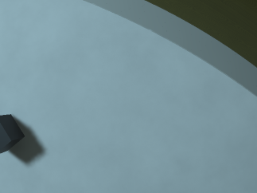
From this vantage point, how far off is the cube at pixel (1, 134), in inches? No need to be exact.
Roughly 9 in from the viewpoint.
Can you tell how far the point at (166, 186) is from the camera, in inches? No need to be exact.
Estimated at 10 in.
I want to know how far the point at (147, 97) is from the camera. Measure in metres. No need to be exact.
Roughly 0.26 m.
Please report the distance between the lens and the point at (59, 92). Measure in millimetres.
Depth: 263 mm.
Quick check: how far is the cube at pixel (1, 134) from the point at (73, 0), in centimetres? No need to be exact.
Straight line: 19 cm.
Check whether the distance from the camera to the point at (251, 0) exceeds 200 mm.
Yes.
